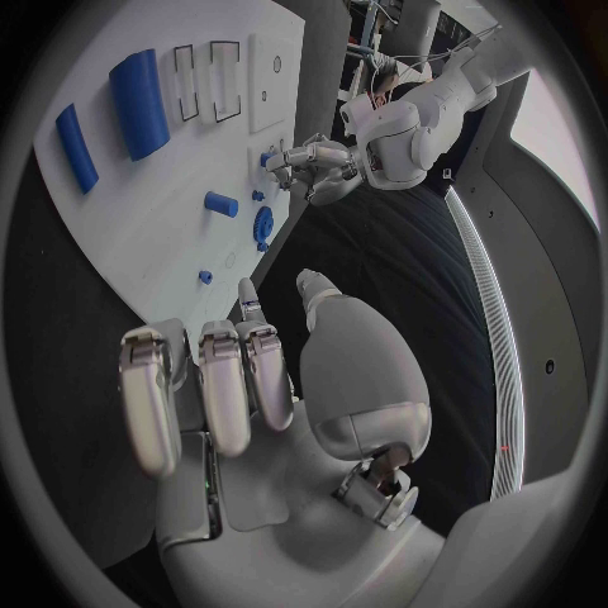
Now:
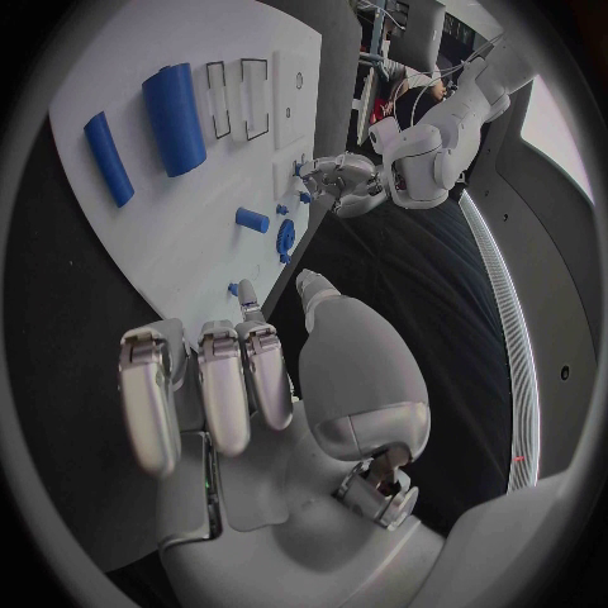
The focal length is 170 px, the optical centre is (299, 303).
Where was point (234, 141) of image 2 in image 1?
[204, 123]
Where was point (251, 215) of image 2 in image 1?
[220, 199]
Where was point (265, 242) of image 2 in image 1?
[240, 229]
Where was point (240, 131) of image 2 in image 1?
[209, 113]
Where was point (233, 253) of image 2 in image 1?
[203, 240]
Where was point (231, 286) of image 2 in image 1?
[201, 274]
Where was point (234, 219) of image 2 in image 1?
[203, 204]
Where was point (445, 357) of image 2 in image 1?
[428, 349]
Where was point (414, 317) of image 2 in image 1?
[398, 309]
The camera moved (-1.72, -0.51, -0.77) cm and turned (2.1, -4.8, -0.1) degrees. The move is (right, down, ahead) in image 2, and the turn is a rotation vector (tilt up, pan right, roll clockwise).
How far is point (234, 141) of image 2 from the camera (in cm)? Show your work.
In image 1: (204, 123)
Lens distortion: too large to triangulate
Depth by eye ≈ 14.0 cm
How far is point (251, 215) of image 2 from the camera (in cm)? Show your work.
In image 1: (220, 199)
Lens distortion: too large to triangulate
Depth by eye ≈ 16.9 cm
